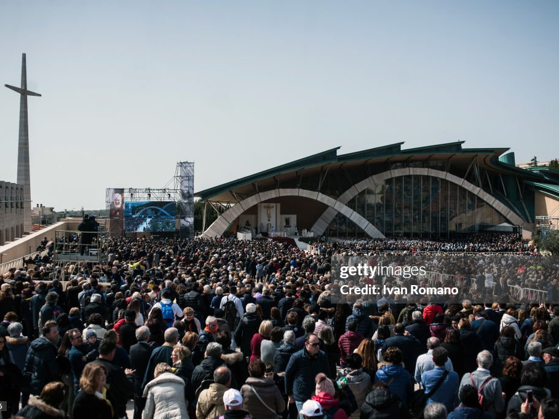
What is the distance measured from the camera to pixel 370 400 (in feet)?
15.8

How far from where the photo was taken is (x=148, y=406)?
4.88m

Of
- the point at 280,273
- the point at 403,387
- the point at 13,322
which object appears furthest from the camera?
the point at 280,273

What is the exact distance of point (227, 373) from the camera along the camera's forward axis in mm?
5004

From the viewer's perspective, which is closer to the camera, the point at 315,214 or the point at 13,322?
the point at 13,322

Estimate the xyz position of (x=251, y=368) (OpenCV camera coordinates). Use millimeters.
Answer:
(-262, 1502, 5121)

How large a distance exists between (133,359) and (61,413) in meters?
1.97

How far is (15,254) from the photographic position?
23615 mm

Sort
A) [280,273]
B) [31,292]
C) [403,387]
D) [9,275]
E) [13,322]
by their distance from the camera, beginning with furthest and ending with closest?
1. [280,273]
2. [9,275]
3. [31,292]
4. [13,322]
5. [403,387]

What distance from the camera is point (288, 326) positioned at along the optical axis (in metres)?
7.10

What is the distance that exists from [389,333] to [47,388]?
442 cm

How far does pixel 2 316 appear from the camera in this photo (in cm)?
861

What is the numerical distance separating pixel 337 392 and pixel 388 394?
62cm

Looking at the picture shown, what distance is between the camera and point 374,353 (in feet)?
19.9

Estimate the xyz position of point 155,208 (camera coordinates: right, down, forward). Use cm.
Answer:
(-876, -6, 3828)

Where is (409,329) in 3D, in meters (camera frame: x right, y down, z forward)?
(1.83, 1.70, 7.70)

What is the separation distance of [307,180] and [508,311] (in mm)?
41292

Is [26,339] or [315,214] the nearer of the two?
[26,339]

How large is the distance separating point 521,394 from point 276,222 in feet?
145

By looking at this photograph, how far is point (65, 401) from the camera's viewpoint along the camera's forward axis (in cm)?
614

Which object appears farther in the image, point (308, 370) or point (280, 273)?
point (280, 273)

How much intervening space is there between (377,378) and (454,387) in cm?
80

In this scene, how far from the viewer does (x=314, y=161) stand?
152 feet
